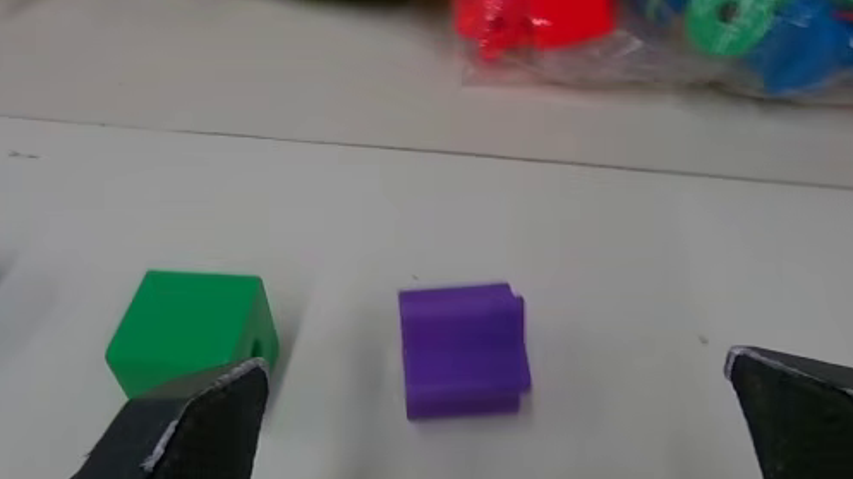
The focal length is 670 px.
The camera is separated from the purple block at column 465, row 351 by 16.4 cm.
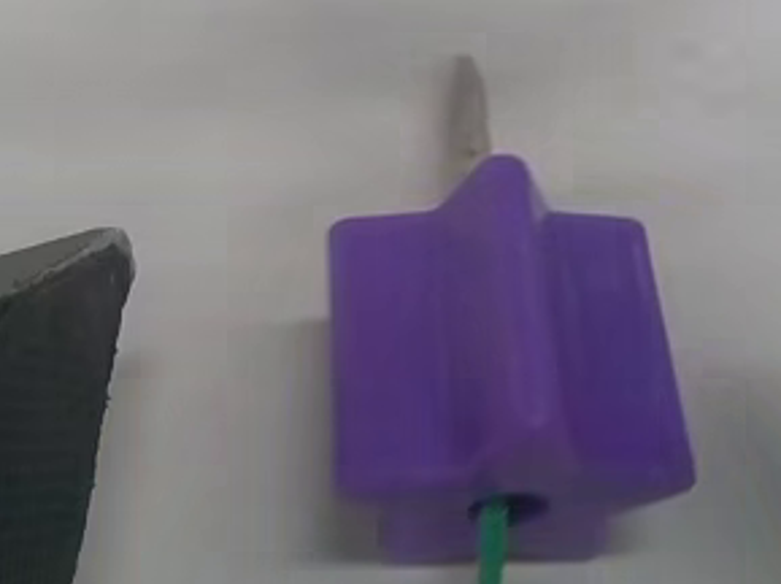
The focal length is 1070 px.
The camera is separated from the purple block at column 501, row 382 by 9.2 cm.
